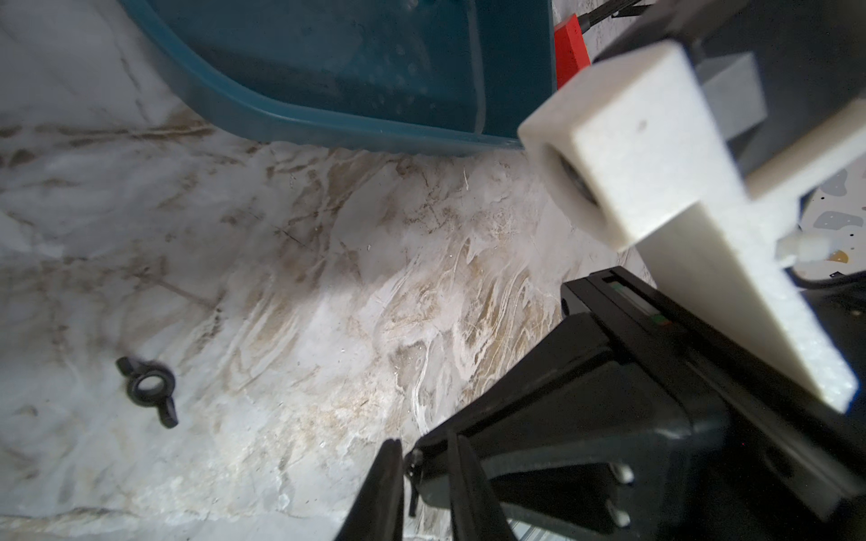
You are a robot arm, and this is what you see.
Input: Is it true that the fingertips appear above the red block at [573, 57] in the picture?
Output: No.
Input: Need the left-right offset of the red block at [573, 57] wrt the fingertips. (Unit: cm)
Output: Best guess: 15 centimetres right.
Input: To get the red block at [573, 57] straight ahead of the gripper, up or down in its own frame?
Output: Move the gripper up.
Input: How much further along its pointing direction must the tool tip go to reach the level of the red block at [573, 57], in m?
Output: Roughly 0.31 metres ahead of the tips.
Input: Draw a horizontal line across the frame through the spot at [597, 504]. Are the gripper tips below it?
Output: No.
